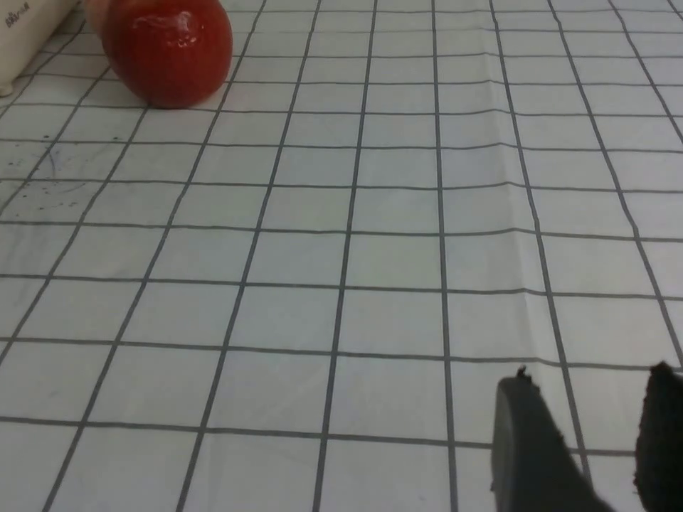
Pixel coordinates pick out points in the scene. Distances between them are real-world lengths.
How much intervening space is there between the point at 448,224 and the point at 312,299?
0.289 feet

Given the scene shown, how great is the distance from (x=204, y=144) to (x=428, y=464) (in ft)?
0.839

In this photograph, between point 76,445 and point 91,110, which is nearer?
point 76,445

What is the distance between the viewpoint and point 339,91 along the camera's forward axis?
45.5 centimetres

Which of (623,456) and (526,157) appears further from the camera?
(526,157)

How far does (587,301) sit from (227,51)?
0.904 feet

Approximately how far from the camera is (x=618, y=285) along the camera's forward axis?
305 mm

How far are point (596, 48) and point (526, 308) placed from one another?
278mm

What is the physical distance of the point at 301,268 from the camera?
1.060 feet

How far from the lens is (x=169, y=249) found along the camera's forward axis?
338 millimetres

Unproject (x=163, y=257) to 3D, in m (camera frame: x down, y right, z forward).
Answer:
(0.001, -0.092, 0.333)

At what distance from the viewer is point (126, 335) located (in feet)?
0.970

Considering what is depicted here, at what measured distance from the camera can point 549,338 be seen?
0.283 m

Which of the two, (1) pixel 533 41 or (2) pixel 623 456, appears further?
(1) pixel 533 41

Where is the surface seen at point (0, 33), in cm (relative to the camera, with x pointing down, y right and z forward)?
(-14.7, -22.4, 42.8)

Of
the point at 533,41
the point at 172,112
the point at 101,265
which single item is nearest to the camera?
the point at 101,265

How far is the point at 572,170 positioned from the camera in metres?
0.374

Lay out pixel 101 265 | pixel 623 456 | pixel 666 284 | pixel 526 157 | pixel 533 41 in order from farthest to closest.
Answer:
1. pixel 533 41
2. pixel 526 157
3. pixel 101 265
4. pixel 666 284
5. pixel 623 456

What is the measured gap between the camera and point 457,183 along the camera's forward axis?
369 mm

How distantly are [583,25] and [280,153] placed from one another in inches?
10.93

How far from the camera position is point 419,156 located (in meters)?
0.391

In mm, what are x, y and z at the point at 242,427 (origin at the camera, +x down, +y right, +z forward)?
(69, -39, 257)

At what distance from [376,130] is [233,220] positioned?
0.391ft
